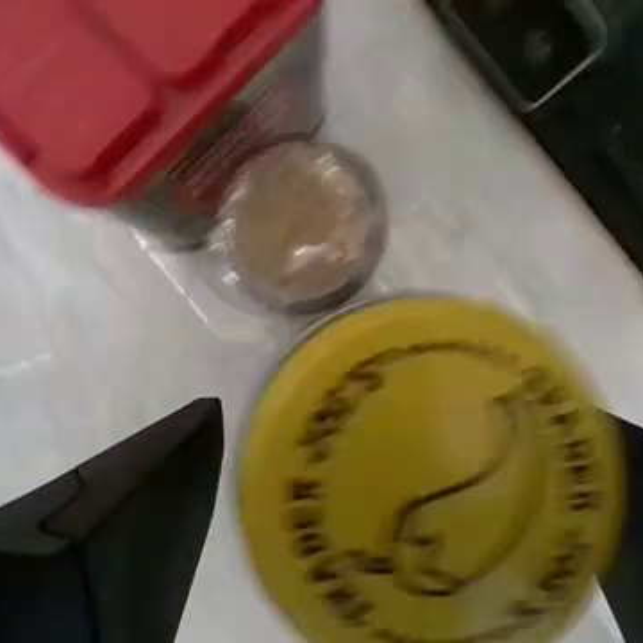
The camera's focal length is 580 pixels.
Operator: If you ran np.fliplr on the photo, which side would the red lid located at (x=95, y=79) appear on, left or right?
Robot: right
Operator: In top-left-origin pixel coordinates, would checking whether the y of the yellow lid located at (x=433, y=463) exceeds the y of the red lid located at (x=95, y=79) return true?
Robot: yes
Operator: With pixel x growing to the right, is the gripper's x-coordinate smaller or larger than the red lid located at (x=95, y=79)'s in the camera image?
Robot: larger
